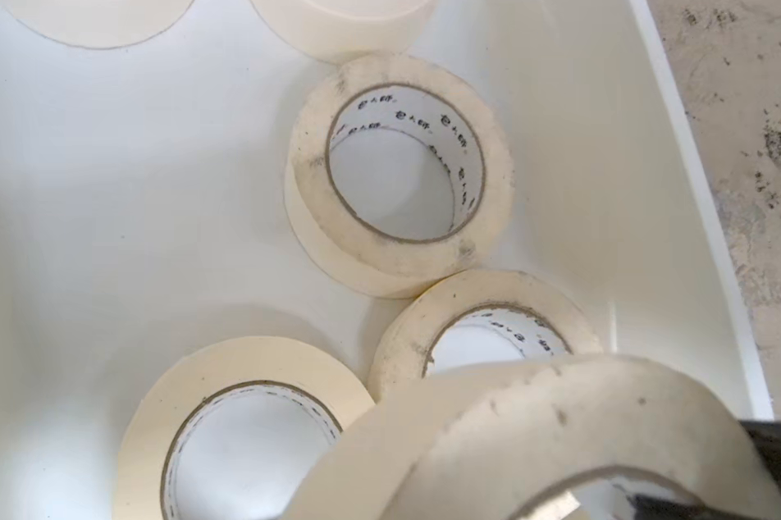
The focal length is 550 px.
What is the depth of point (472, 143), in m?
0.285
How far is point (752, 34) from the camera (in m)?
0.391
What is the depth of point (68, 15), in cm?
26.7
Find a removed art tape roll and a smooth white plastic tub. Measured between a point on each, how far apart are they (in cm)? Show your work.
Removed art tape roll: pixel (395, 92), depth: about 28.3 cm
Smooth white plastic tub: pixel (34, 225), depth: about 26.4 cm
Offset across the image: about 18.6 cm
Depth offset = 28.3 - 26.4 = 1.9 cm
Total distance = sqrt(offset across the image^2 + depth offset^2) = sqrt(18.6^2 + 1.9^2) = 18.7 cm
